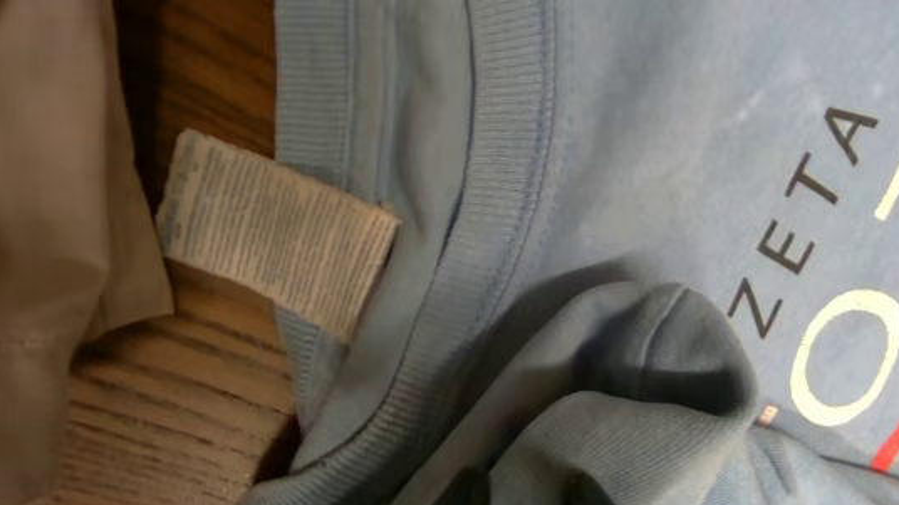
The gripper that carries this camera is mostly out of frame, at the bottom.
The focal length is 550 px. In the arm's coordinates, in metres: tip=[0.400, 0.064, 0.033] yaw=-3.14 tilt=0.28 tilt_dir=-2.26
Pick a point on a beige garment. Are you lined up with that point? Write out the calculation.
Beige garment: at (79, 275)
Where the gripper would land: (518, 472)
Offset right in the image ≈ -0.073 m
Offset up in the image ≈ 0.037 m
Image right, in the arm's axes = (cos(yaw), sin(yaw)) = (cos(-3.14), sin(-3.14)) = (-1.000, -0.002)
Image up, in the arm's axes = (-sin(yaw), cos(yaw)) = (0.002, -1.000)
Move = offset right * image right + offset up * image up = -0.073 * (-1.000, -0.002) + 0.037 * (0.002, -1.000) = (0.073, -0.037) m
New position = tip + move = (0.400, 0.064) + (0.073, -0.037) = (0.473, 0.027) m
Length of the move = sqrt(0.073^2 + (-0.037)^2) = 0.082 m
Lined up (within 0.02 m)? 0.082 >= 0.02, so no
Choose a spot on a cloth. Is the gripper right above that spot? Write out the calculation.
Cloth: at (787, 153)
Where the gripper would land: (518, 472)
Offset right in the image ≈ 0.071 m
Offset up in the image ≈ 0.060 m
Image right, in the arm's axes = (cos(yaw), sin(yaw)) = (cos(-3.14), sin(-3.14)) = (-1.000, -0.002)
Image up, in the arm's axes = (-sin(yaw), cos(yaw)) = (0.002, -1.000)
Move = offset right * image right + offset up * image up = 0.071 * (-1.000, -0.002) + 0.060 * (0.002, -1.000) = (-0.071, -0.060) m
New position = tip + move = (0.400, 0.064) + (-0.071, -0.060) = (0.329, 0.004) m
Length of the move = sqrt((-0.071)^2 + (-0.060)^2) = 0.093 m
Lined up (within 0.02 m)? 0.093 >= 0.02, so no
